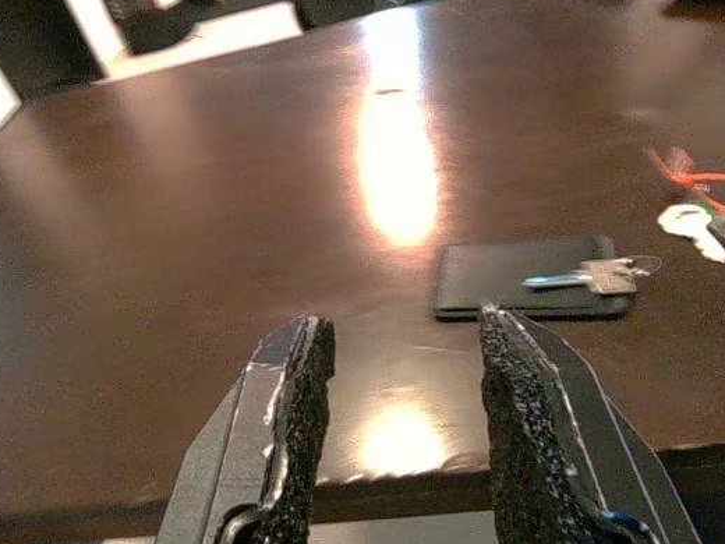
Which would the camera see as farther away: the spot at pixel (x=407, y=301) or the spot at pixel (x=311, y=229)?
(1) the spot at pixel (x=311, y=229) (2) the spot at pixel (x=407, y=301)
(1) the spot at pixel (x=311, y=229)
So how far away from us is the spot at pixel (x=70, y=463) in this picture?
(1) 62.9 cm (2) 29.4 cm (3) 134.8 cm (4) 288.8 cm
(2) 29.4 cm
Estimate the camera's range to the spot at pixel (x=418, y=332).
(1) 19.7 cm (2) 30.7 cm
(2) 30.7 cm
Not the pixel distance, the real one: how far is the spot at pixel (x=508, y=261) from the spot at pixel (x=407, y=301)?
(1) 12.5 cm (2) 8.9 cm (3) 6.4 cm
(3) 6.4 cm
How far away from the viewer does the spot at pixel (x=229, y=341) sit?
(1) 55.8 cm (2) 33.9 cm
(2) 33.9 cm
